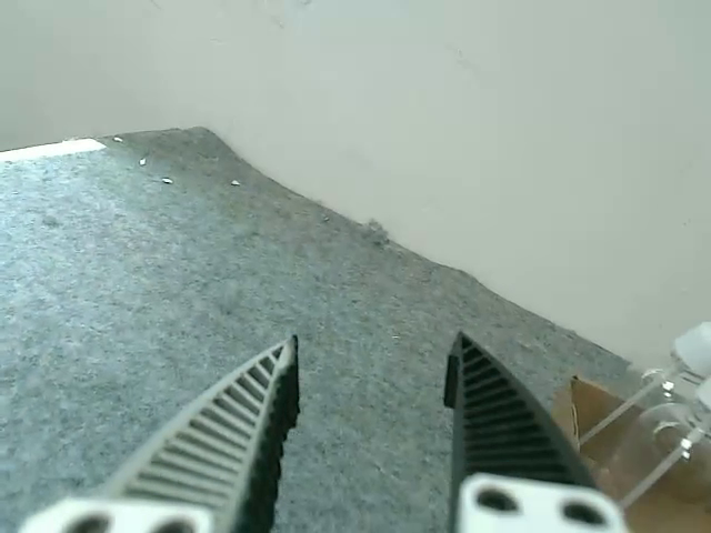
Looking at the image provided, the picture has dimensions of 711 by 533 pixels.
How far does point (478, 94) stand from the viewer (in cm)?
43.0

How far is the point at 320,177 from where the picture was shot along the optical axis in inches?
20.71

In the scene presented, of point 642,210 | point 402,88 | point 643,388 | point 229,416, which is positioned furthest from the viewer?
point 402,88

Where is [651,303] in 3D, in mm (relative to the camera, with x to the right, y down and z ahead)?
(253, 31, 428)

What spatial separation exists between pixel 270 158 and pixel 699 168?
392 millimetres

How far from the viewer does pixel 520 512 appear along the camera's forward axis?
0.233ft

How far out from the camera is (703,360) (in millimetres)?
233

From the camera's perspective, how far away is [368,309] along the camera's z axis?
39.3 cm

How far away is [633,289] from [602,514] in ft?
1.357

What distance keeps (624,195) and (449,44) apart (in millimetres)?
192

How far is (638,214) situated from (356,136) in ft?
0.849

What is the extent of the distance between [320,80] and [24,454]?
1.291 feet

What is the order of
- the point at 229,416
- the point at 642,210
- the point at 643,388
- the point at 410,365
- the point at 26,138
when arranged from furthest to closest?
the point at 26,138, the point at 642,210, the point at 410,365, the point at 643,388, the point at 229,416

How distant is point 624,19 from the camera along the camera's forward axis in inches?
14.46

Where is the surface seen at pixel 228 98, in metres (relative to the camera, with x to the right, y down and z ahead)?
(-0.136, -0.183, 0.544)

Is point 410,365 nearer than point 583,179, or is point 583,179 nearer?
point 410,365

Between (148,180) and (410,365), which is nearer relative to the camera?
(410,365)

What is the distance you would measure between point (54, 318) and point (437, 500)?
23.9cm

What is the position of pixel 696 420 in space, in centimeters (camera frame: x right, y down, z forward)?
(14.6, 6.5, 21.4)

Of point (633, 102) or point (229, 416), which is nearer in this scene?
point (229, 416)

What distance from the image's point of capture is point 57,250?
1.137 feet

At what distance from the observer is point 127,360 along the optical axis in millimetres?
282

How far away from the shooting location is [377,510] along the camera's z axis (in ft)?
0.817
